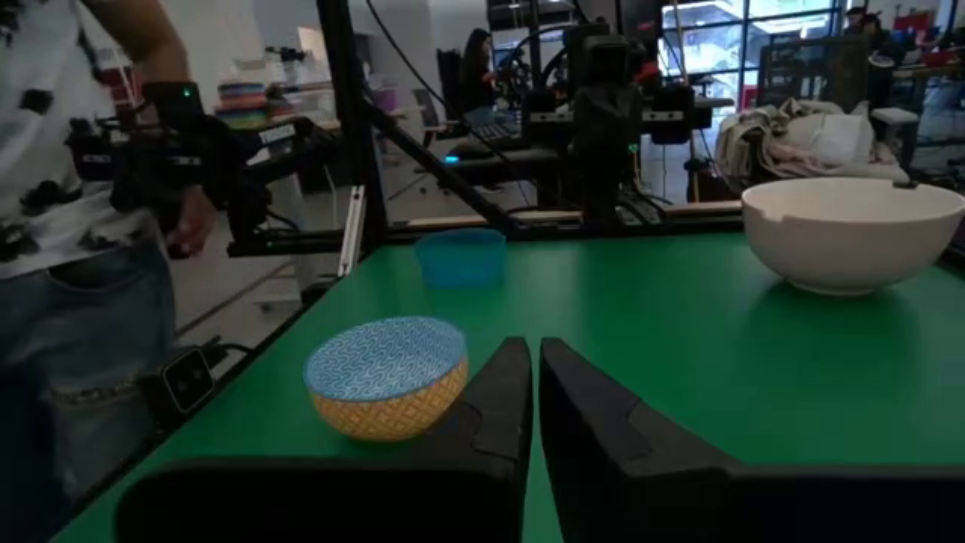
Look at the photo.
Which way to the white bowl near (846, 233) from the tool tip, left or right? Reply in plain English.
Compared with the jaws, the white bowl is off to the right.
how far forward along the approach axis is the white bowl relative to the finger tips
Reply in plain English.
To be level with the white bowl, the gripper must still advance 12.3 inches.
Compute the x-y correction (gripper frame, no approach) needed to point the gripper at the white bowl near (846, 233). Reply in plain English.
The in-plane displacement from the gripper axis to the white bowl near (846, 233) amounts to 12.0 inches to the right and 2.3 inches down.
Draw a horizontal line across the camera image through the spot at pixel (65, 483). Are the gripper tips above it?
Yes.
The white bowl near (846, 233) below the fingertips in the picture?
No.
